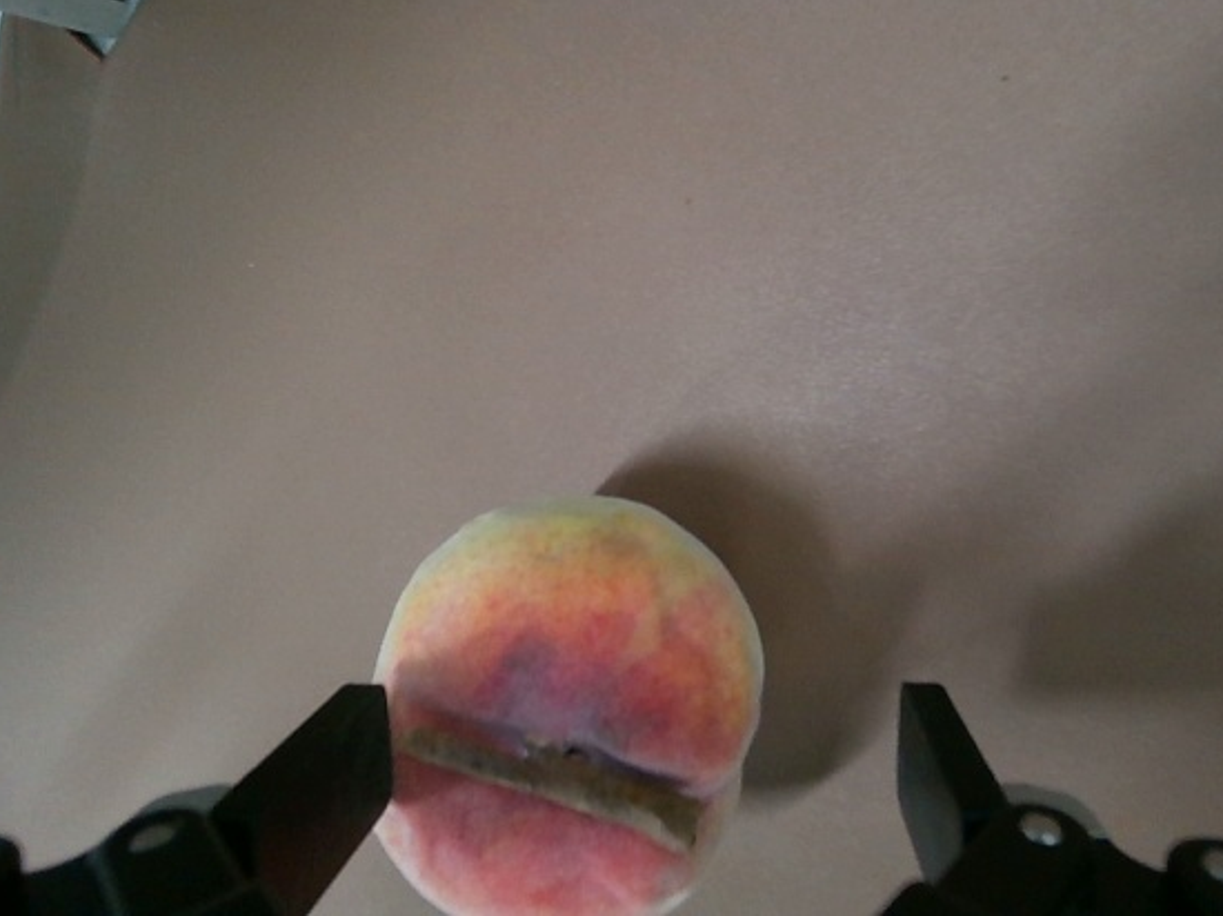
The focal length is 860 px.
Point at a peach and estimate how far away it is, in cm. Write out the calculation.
Pixel: (568, 670)
Opposite edges: (390, 707), (757, 707)
Apparent size = 757 - 390 = 367 px
Physical size ≈ 6.2 cm
Distance = focal length · physical size / apparent size = 860 · 6.2 / 367 = 14.5 cm
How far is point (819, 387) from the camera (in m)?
0.180
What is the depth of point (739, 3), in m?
0.181
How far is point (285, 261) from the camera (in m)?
0.248
